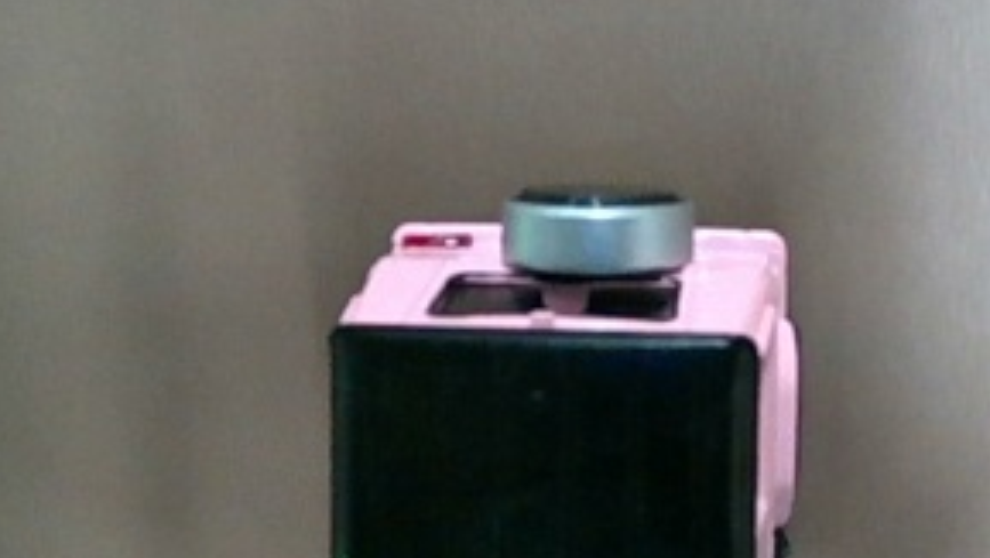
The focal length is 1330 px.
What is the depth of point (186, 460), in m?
0.18
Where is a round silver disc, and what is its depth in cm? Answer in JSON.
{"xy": [587, 231], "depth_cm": 13.1}
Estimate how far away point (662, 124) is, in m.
0.17
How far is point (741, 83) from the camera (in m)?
0.17
